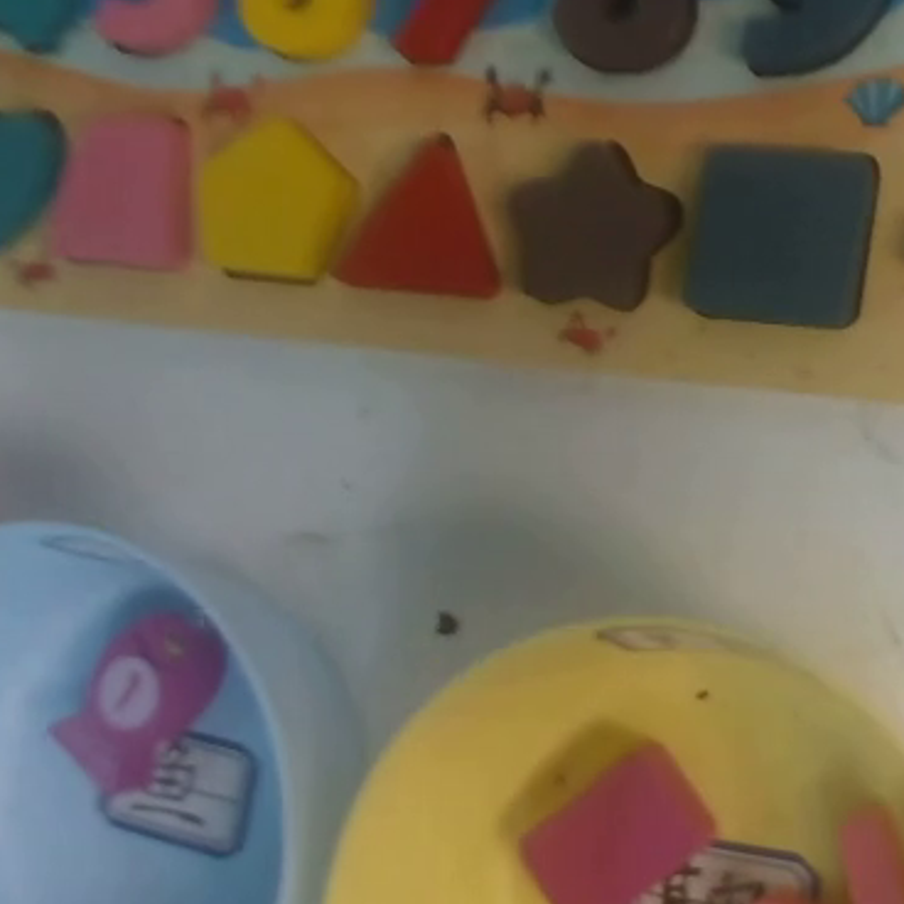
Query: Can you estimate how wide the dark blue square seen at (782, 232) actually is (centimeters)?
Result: 3.4 centimeters.
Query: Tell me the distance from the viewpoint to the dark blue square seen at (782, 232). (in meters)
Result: 0.284 meters.
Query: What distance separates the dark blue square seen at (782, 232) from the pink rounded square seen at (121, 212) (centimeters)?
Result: 16.0 centimeters.
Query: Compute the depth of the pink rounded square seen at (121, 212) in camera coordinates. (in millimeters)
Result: 345 millimeters.
